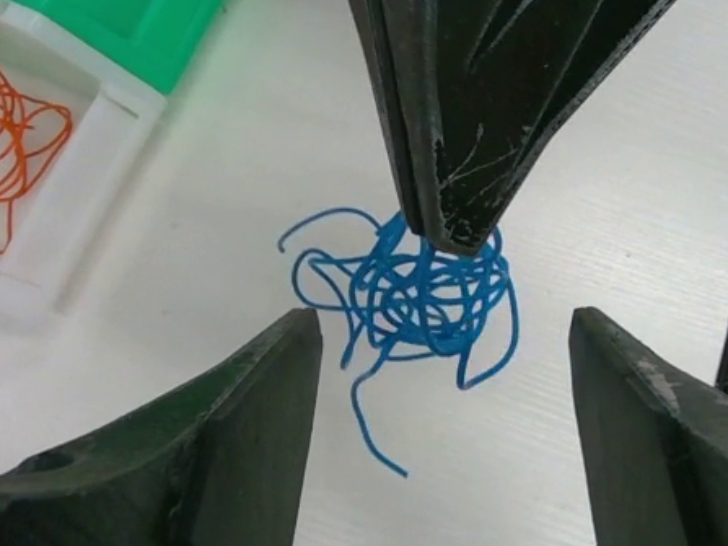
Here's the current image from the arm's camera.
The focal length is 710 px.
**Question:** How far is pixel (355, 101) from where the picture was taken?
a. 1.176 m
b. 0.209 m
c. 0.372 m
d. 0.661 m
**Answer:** c

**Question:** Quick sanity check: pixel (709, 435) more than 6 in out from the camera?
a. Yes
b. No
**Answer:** b

